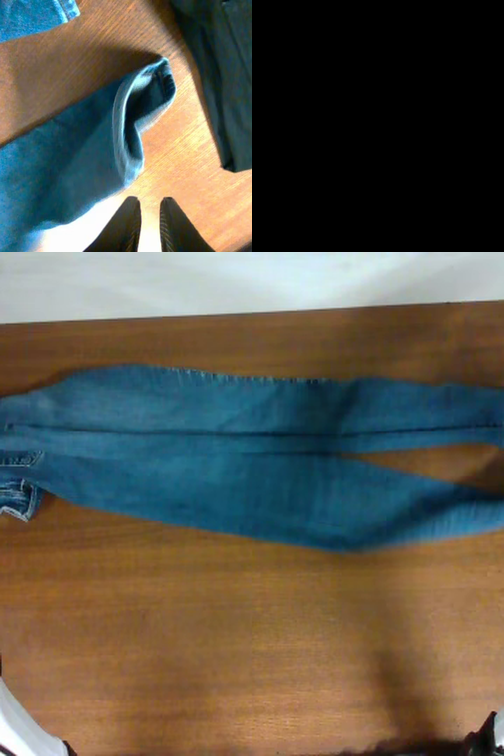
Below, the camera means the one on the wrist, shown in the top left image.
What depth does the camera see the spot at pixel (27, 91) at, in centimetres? about 24.0 centimetres
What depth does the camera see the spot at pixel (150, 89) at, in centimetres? about 20.8 centimetres
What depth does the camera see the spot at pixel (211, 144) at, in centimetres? about 26.9 centimetres
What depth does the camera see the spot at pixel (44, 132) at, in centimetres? about 26.0 centimetres
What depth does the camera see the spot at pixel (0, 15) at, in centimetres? about 19.2 centimetres
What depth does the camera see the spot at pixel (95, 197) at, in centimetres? about 25.6 centimetres
